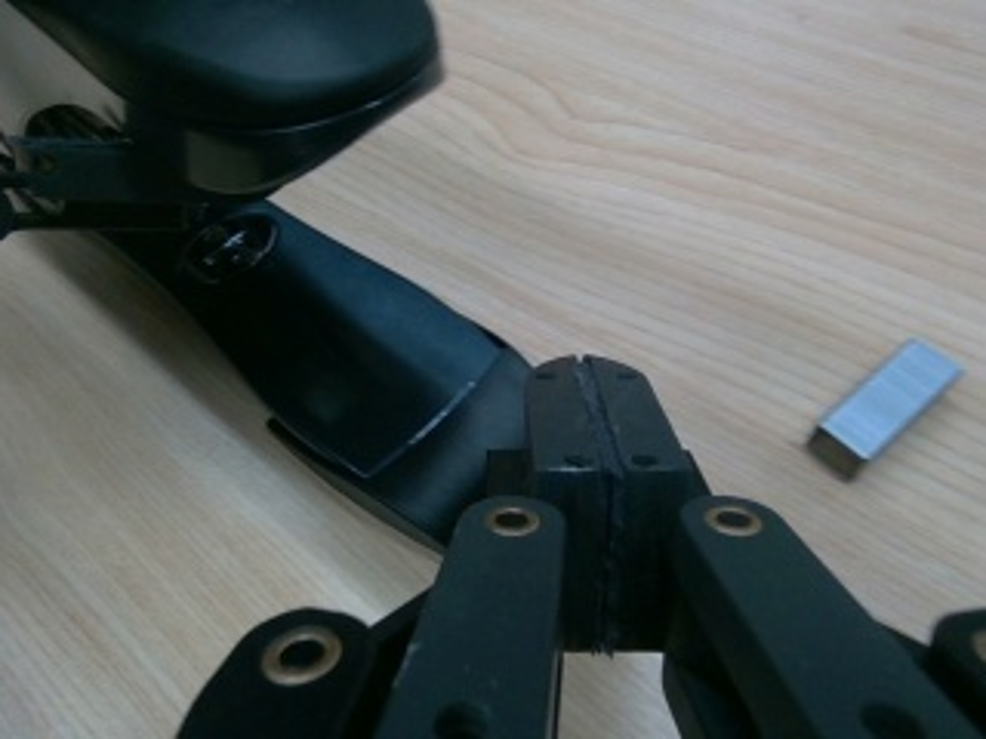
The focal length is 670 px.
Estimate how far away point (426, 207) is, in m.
0.208
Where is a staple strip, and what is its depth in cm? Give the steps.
Location: (888, 404)
Endpoints: (824, 460), (942, 351)
Size in the image = √((942 - 824)² + (460 - 351)²) = 161 px
Real size ≈ 3.7 cm
Distance from the camera = focal length × real size / size in the image = 670 × 3.7 / 161 = 15.4 cm
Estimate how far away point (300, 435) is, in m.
0.149
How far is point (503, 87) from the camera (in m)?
0.243
